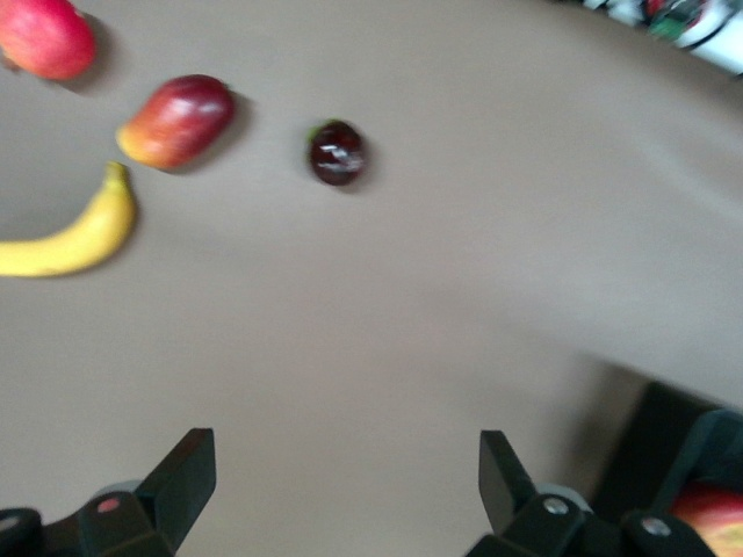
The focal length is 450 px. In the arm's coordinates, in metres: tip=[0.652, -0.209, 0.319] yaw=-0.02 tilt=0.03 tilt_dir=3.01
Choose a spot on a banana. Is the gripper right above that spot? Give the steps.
Banana: at (65, 252)
Spot straight below the gripper: (373, 316)
Offset right in the image ~ -0.312 m
Offset up in the image ~ 0.075 m
Image right, in the arm's axes = (cos(yaw), sin(yaw)) = (cos(-0.02), sin(-0.02)) = (1.000, -0.020)
Image up, in the arm's axes = (-sin(yaw), cos(yaw)) = (0.020, 1.000)
Move = offset right * image right + offset up * image up = -0.312 * (1.000, -0.020) + 0.075 * (0.020, 1.000) = (-0.310, 0.081) m
New position = tip + move = (0.652, -0.209) + (-0.310, 0.081) = (0.342, -0.128) m
Distance to move = sqrt((-0.310)**2 + 0.081**2) = 0.320 m
Lined up (within 0.02 m)? 0.320 >= 0.02, so no
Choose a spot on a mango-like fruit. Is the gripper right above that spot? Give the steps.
Mango-like fruit: at (189, 110)
Spot straight below the gripper: (373, 316)
Offset right in the image ~ -0.164 m
Offset up in the image ~ 0.203 m
Image right, in the arm's axes = (cos(yaw), sin(yaw)) = (cos(-0.02), sin(-0.02)) = (1.000, -0.020)
Image up, in the arm's axes = (-sin(yaw), cos(yaw)) = (0.020, 1.000)
Move = offset right * image right + offset up * image up = -0.164 * (1.000, -0.020) + 0.203 * (0.020, 1.000) = (-0.160, 0.206) m
New position = tip + move = (0.652, -0.209) + (-0.160, 0.206) = (0.492, -0.003) m
Distance to move = sqrt((-0.160)**2 + 0.206**2) = 0.261 m
Lined up (within 0.02 m)? 0.261 >= 0.02, so no
